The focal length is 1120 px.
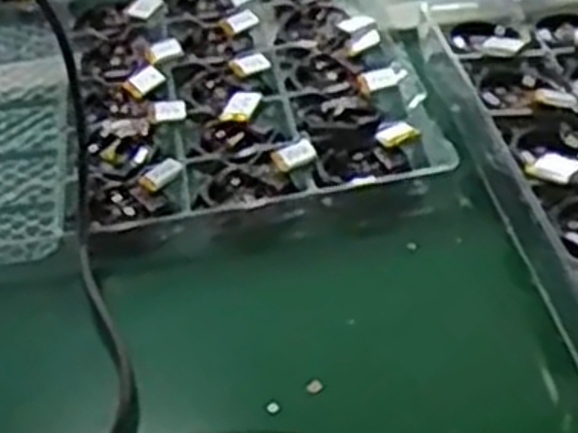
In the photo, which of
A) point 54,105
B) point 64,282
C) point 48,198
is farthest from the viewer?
point 54,105

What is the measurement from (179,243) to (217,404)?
8.9 centimetres

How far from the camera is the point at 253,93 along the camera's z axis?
70.9 centimetres

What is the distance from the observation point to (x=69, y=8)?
0.825 metres

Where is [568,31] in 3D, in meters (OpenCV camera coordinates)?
(0.174, -0.116, 0.701)

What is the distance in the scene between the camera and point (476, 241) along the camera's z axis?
60.5 cm

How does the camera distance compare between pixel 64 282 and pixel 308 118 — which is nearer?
pixel 64 282

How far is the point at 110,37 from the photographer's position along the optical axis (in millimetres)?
786

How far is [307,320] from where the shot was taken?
59.1cm

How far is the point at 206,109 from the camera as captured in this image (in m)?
0.710

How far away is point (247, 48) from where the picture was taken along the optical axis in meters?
0.767

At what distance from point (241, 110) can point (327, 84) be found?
0.208 feet

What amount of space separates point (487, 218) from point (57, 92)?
300 mm

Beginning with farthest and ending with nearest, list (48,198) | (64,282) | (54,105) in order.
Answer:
(54,105) > (48,198) > (64,282)

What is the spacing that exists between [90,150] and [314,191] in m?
0.150

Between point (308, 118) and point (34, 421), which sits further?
point (308, 118)

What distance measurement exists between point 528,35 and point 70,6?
0.340 metres

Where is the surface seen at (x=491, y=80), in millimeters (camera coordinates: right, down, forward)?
(120, -81, 662)

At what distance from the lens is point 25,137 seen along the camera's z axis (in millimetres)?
706

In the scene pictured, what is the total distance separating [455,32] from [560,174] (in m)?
0.182

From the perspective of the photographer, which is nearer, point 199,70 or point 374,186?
point 374,186

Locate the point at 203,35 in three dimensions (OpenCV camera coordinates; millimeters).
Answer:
(-59, -126, 780)

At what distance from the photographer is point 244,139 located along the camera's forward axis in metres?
0.677
